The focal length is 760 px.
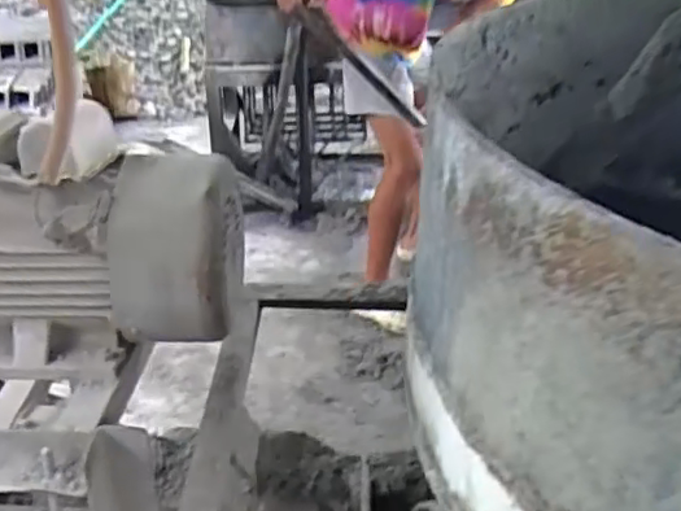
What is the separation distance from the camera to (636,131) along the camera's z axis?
1.319m

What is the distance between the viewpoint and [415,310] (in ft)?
3.463

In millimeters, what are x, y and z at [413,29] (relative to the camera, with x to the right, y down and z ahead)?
(213, -669, 2259)

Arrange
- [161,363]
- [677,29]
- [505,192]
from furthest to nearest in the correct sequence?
[161,363] > [677,29] > [505,192]

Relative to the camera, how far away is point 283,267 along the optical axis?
9.704ft

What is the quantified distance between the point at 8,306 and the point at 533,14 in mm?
1104

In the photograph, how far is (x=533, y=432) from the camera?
2.566 ft

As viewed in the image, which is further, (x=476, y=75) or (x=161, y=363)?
(x=161, y=363)

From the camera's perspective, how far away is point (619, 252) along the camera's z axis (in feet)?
2.051

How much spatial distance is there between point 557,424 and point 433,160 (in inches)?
13.35

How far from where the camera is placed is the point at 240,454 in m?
1.174

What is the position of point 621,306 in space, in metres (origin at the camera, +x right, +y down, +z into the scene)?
(0.228, 0.042, 0.635)

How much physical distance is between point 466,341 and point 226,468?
1.556 ft

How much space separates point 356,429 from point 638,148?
1008 millimetres

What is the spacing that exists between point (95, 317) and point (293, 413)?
3.910 ft

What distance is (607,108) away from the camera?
1.277 metres

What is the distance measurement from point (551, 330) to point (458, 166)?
21.6 centimetres

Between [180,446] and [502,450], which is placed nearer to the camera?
[502,450]

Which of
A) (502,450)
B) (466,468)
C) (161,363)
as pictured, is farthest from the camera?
(161,363)

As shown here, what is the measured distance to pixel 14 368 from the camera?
973 millimetres

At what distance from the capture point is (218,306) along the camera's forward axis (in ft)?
3.172

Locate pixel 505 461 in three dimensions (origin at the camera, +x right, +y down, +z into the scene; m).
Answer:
(0.177, 0.222, 0.834)

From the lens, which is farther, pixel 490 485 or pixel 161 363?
pixel 161 363
